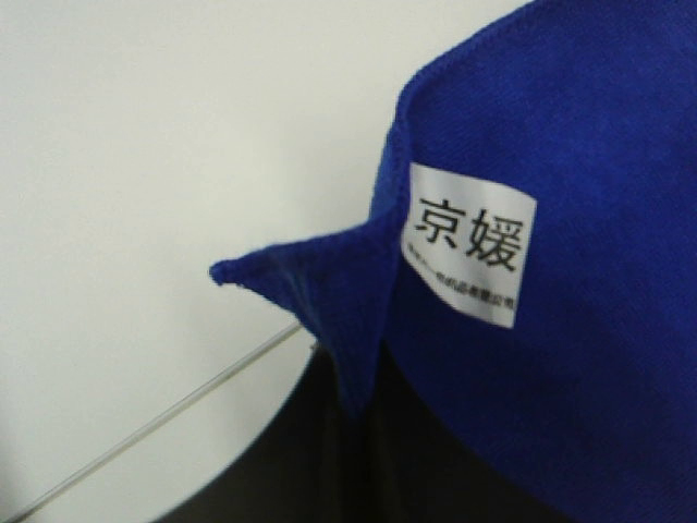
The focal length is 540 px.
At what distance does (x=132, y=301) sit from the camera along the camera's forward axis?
0.253 metres

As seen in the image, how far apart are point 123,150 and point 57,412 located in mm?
136

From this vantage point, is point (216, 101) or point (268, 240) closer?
point (268, 240)

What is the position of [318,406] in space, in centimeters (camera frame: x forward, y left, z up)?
(8.8, 0.5, -2.8)

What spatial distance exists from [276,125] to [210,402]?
0.138 meters

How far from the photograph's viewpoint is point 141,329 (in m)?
0.245

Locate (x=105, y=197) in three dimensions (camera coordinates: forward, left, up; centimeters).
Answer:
(28.4, 12.7, 2.1)

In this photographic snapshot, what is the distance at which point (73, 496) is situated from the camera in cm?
22.0

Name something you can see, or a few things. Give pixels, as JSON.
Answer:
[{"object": "small white tag", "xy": [471, 243]}]

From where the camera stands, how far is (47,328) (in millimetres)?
259

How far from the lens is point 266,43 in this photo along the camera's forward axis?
30.2cm

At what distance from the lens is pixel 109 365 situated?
9.52 inches

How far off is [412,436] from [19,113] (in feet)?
1.117

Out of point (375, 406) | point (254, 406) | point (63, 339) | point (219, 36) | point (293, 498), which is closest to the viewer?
point (293, 498)

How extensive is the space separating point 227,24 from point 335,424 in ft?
0.941

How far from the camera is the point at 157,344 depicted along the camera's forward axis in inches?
9.43

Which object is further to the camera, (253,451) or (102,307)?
(102,307)

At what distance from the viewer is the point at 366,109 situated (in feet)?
0.871
